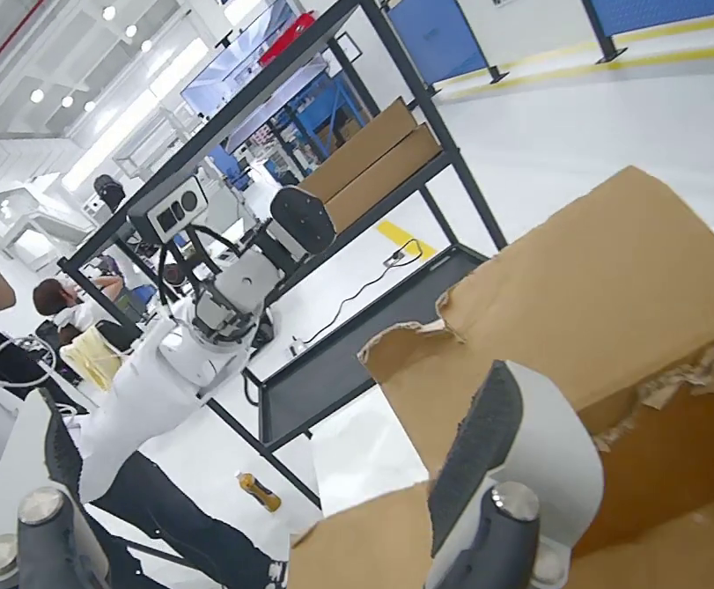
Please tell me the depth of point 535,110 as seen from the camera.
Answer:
Close to 2960 millimetres.
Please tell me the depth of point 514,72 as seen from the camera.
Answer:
Close to 3764 millimetres.
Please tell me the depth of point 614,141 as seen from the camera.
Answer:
Close to 2137 millimetres.
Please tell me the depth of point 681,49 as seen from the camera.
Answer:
Close to 2368 millimetres.
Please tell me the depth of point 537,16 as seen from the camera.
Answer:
Close to 3116 millimetres.
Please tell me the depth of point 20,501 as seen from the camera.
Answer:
Close to 68 millimetres.
